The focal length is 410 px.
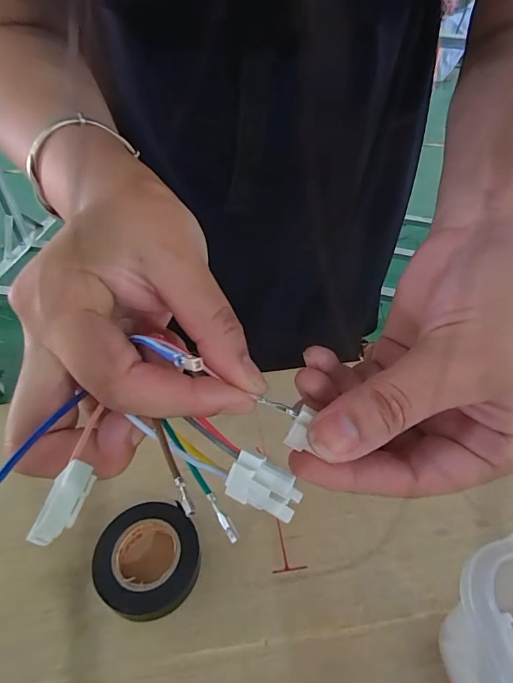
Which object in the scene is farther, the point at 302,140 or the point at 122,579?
the point at 302,140

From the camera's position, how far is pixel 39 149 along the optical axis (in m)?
0.215

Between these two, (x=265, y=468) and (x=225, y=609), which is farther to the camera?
(x=225, y=609)

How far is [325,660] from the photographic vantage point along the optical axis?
21.0 cm

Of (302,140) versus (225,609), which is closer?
(225,609)

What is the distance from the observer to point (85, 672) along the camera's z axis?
20.3 centimetres

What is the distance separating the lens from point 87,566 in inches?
9.19

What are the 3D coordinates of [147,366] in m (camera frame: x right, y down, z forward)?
(-0.037, 0.009, 0.137)

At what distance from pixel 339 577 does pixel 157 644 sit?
10.5 cm

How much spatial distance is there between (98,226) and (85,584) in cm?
19.8

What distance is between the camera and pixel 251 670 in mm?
206

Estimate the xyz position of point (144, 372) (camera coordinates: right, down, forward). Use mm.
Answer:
(-37, 10, 135)

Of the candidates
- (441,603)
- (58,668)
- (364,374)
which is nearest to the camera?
(364,374)

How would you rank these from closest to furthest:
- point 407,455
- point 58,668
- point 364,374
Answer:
1. point 407,455
2. point 364,374
3. point 58,668

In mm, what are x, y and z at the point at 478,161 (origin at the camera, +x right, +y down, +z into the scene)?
(105, -85, 192)

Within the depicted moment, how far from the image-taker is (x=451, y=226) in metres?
0.171

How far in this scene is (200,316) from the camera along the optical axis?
5.94 inches

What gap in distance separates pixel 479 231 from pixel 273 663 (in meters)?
0.226

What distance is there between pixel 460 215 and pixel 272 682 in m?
0.240

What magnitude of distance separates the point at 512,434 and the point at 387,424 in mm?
46

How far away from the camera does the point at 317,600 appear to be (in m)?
0.228

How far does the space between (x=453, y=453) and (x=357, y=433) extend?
0.137ft

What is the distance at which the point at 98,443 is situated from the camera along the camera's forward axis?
0.450 ft
